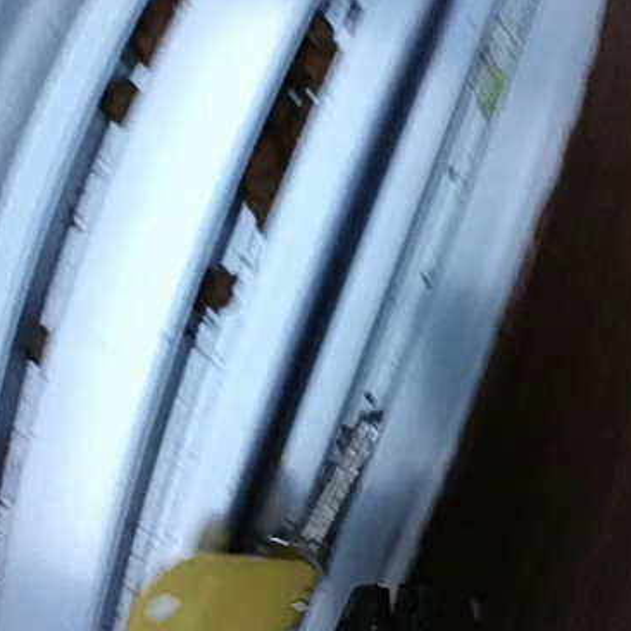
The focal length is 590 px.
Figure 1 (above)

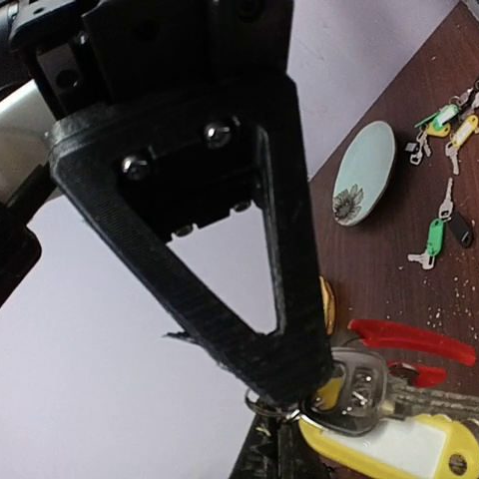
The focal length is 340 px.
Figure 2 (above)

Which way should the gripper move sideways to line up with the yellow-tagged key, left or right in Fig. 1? left
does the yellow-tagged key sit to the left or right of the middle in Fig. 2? right
